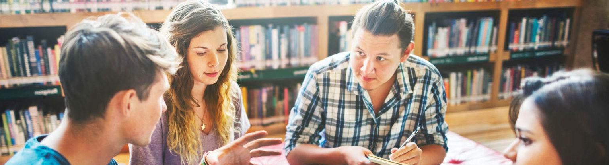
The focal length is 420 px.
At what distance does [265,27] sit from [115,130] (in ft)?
6.36

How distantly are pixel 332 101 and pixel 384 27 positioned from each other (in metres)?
0.35

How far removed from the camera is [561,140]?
0.81 m

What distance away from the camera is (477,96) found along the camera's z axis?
3.47 m

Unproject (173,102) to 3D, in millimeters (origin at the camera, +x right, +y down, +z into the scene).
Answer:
(-433, 66, 1399)

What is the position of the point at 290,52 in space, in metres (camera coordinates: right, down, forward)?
(-0.09, -0.20, 2.80)

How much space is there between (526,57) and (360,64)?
281 cm

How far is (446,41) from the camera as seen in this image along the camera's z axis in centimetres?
320

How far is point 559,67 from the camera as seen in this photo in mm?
3652

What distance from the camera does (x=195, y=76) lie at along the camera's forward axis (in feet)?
4.61

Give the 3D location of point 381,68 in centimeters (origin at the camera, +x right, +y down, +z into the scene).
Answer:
(26, -5, 144)

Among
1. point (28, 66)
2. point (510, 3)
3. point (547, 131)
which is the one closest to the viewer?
point (547, 131)

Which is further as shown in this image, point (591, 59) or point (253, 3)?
point (591, 59)

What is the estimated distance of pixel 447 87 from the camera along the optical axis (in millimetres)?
3340

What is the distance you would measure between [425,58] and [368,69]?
1809mm

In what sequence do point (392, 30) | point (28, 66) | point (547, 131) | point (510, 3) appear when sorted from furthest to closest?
point (510, 3) > point (28, 66) > point (392, 30) > point (547, 131)

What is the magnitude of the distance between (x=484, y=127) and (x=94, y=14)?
2.65 meters

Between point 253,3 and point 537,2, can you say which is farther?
point 537,2

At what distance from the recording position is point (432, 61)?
313 centimetres

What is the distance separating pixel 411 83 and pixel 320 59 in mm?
1322

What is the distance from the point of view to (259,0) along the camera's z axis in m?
2.62

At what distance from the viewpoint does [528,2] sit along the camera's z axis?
3267 mm

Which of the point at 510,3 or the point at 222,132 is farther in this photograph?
the point at 510,3
